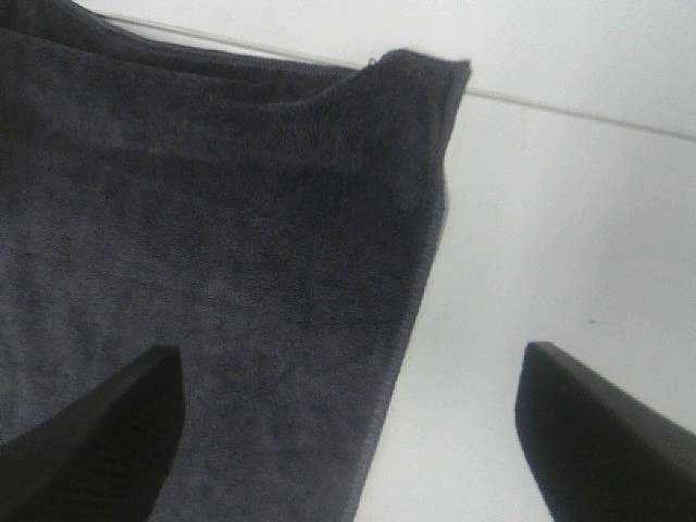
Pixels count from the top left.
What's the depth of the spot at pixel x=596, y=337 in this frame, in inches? Relative to the camera, the spot at pixel x=596, y=337 sits at a depth of 9.3 in.
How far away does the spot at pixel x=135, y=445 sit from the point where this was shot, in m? The spot at pixel x=135, y=445 sits 0.097 m from the camera.
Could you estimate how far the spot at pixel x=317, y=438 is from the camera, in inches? The depth of the spot at pixel x=317, y=438 is 10.1 in.
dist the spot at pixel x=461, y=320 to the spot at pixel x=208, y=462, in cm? From the spot at pixel x=461, y=320 to the spot at pixel x=208, y=462 it is 13.8 cm.
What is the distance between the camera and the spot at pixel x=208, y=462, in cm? The spot at pixel x=208, y=462 sits 26.1 cm from the camera.
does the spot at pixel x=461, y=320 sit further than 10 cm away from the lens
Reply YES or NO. YES
